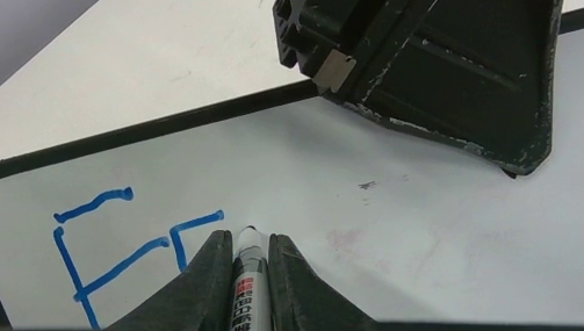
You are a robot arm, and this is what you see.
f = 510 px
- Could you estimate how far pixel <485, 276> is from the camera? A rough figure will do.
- 187 mm
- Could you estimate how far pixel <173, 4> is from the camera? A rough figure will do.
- 586 mm
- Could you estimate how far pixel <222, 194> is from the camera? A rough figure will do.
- 184 mm
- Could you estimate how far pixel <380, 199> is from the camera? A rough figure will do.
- 184 mm
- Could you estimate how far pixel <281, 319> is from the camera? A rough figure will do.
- 88 mm
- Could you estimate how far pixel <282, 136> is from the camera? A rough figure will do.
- 180 mm
